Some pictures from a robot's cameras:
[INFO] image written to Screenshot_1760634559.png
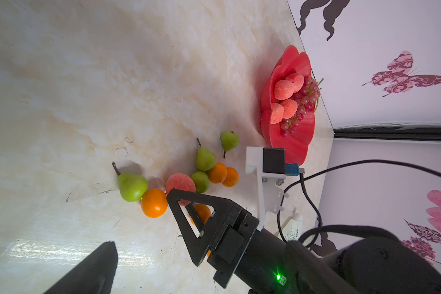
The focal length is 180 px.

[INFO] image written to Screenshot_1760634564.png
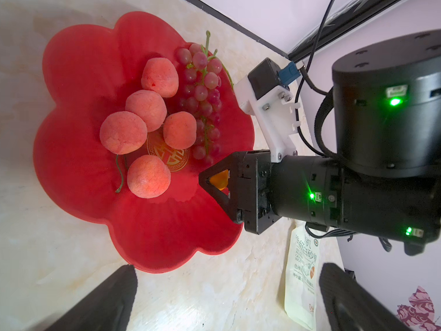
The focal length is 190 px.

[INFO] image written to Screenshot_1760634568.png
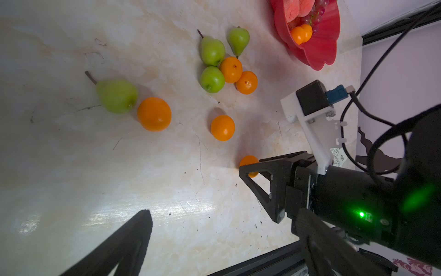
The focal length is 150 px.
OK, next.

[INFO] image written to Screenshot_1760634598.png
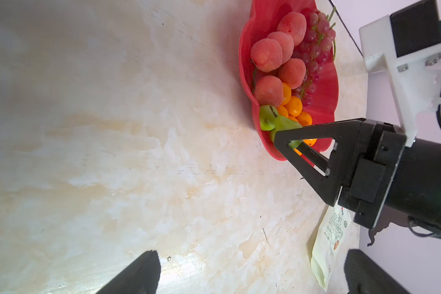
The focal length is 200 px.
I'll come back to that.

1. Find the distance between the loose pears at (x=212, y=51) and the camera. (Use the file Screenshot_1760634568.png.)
approximately 19.0 centimeters
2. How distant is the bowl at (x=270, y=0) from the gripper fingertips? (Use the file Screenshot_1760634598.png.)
approximately 28.4 centimeters
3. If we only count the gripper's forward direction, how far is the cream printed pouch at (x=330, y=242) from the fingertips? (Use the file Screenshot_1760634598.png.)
approximately 25.2 centimeters
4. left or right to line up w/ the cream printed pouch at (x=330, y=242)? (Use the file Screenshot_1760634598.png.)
right
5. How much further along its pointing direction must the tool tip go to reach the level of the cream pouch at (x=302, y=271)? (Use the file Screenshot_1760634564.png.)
approximately 20.9 centimeters
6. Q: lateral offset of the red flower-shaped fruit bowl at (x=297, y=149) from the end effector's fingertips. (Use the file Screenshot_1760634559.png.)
right 25.9 centimeters
